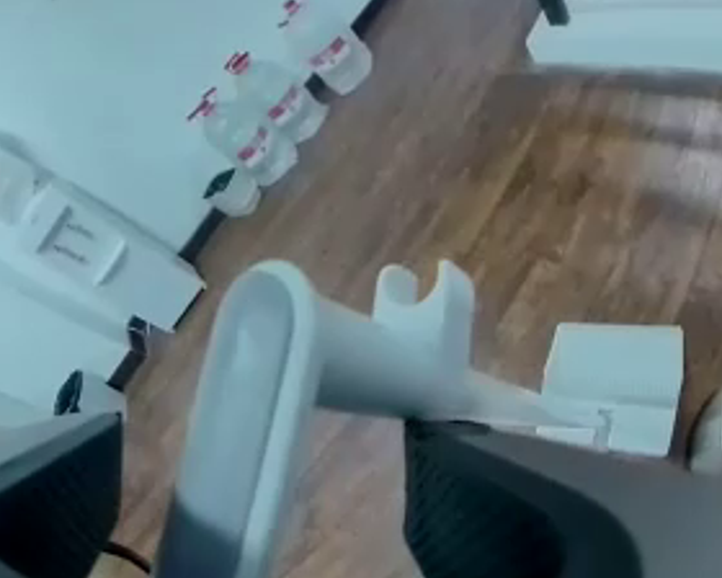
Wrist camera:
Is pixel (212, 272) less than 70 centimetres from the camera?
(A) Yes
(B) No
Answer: B
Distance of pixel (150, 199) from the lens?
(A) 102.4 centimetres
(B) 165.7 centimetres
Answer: B
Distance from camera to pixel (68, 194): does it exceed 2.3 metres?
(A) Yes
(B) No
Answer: B
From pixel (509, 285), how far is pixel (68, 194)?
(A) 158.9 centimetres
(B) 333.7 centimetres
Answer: A
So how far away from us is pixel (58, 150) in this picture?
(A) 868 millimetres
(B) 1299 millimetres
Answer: B
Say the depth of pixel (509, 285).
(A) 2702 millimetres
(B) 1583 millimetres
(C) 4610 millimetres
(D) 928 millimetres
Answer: D
